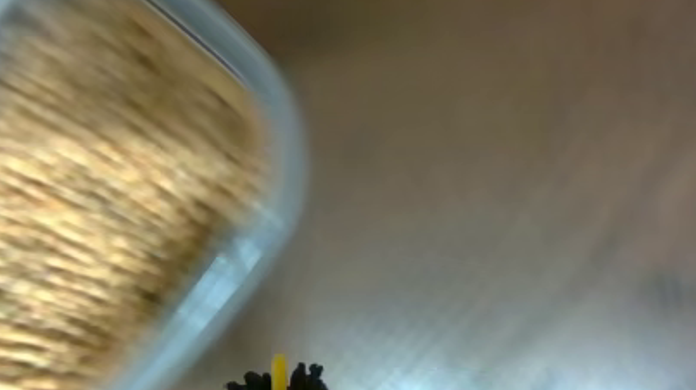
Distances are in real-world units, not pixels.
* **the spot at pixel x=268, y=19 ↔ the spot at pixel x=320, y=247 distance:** 9.3 cm.
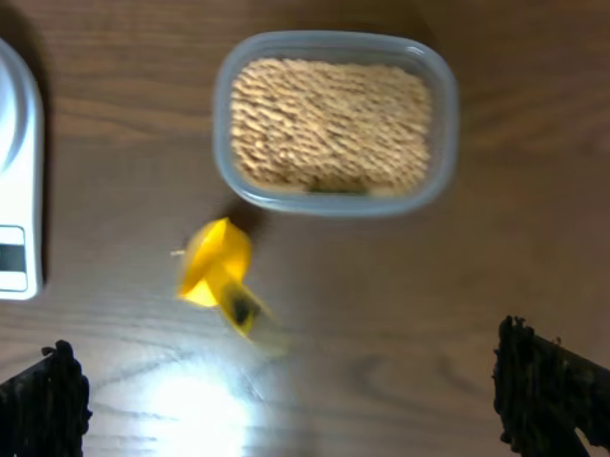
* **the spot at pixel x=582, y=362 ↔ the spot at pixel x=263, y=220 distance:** 28.5 cm.
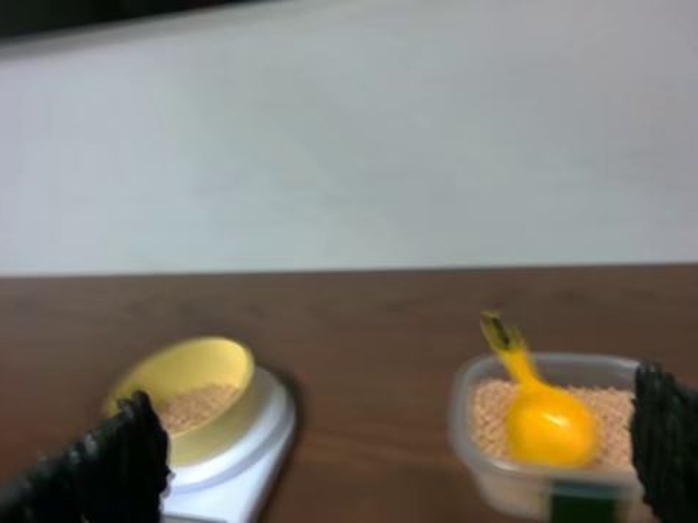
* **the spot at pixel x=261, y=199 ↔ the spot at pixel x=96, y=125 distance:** 26.7 cm.
